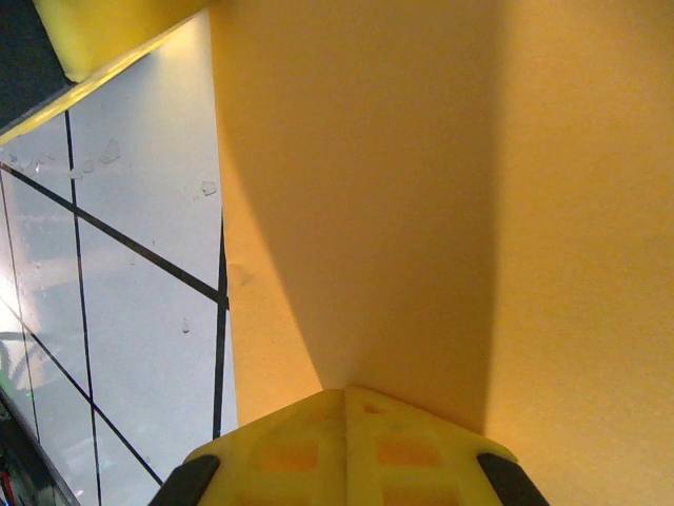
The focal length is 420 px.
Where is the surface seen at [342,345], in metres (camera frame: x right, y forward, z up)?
(0.001, 0.092, -0.019)

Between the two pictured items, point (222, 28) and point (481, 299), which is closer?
point (481, 299)

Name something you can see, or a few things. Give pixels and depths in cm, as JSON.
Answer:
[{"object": "paper", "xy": [442, 190], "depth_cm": 7.0}]

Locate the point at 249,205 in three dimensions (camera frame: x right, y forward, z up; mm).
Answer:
(-21, 102, 13)

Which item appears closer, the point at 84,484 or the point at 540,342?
the point at 540,342

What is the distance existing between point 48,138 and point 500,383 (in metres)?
0.197

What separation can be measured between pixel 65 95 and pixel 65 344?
18.0 cm

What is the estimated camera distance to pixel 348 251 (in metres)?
0.086

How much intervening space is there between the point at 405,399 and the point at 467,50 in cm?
6.4

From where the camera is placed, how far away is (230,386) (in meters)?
0.124

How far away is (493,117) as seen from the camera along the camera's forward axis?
63 mm

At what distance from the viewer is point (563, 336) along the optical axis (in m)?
0.063

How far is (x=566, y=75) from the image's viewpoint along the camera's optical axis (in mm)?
56

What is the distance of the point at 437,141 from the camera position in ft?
0.227

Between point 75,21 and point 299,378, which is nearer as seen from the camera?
point 75,21

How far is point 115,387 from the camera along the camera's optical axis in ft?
0.600

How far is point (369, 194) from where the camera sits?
3.14 inches

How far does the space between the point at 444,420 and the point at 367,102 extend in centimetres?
5.9
